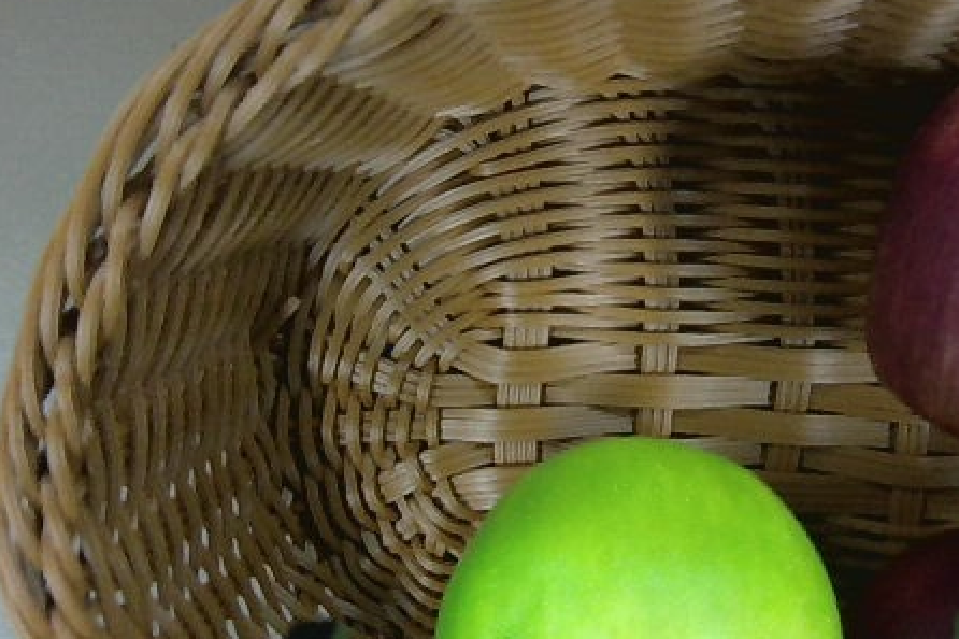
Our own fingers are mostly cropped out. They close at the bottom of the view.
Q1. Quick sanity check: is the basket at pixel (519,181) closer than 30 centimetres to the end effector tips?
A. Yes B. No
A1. A. Yes

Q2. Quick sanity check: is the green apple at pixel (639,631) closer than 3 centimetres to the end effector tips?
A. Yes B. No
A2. A. Yes

